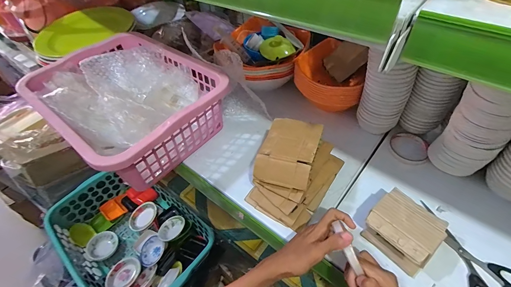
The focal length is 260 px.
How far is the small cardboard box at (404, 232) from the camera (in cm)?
43.9
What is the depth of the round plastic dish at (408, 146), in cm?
57.9
